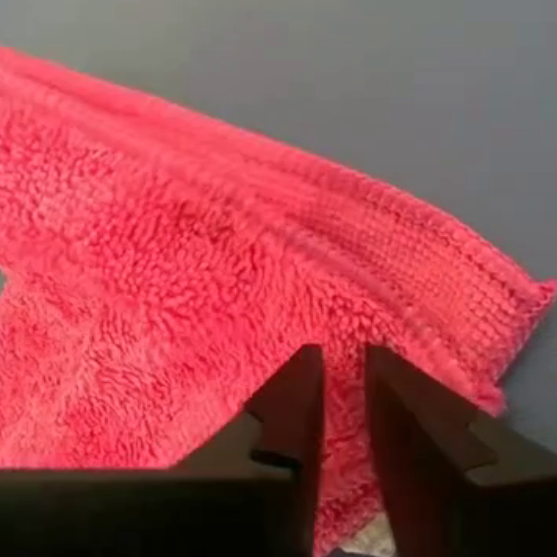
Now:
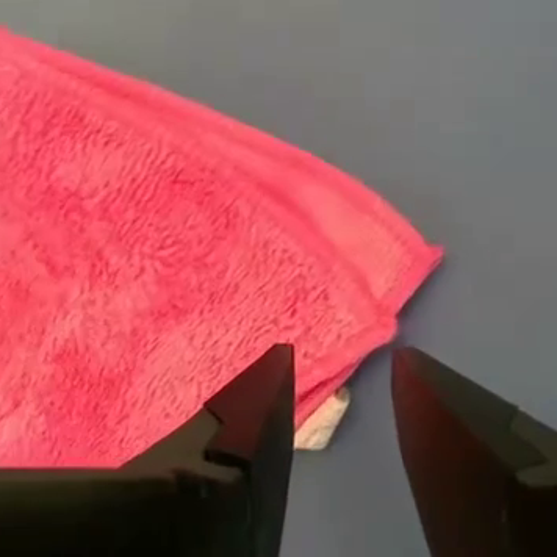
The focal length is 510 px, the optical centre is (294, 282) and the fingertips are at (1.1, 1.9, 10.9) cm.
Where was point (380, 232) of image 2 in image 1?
[467, 269]
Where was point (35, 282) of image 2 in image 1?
[51, 327]
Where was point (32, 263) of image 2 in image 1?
[47, 308]
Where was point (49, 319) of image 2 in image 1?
[66, 368]
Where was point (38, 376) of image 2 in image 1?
[48, 440]
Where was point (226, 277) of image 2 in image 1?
[262, 329]
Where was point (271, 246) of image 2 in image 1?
[316, 291]
